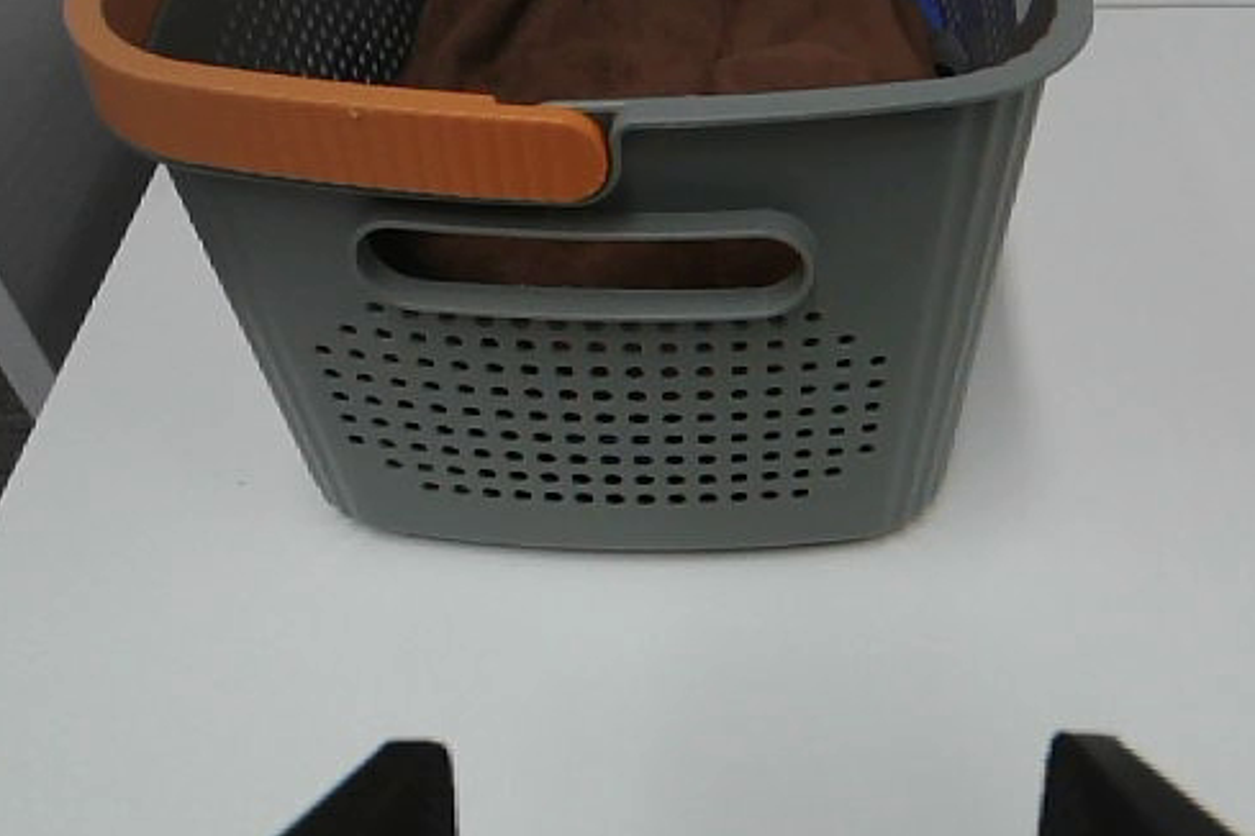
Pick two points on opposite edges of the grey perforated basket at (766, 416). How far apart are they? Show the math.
Actual span ≈ 23.5 cm
Opposite edges: (288, 422), (1012, 201)
Span in the image = √((1012 - 288)² + (422 - 201)²) = 757 px
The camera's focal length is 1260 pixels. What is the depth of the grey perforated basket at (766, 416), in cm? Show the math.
Distance = focal length × actual span / span in the image = 1260 × 23.5 / 757 = 39.1 cm
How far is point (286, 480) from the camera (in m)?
0.47
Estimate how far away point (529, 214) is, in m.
0.32
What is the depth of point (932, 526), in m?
0.46
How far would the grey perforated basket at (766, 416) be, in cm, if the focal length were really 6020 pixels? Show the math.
Distance = focal length × actual span / span in the image = 6020 × 23.5 / 757 = 186.9 cm
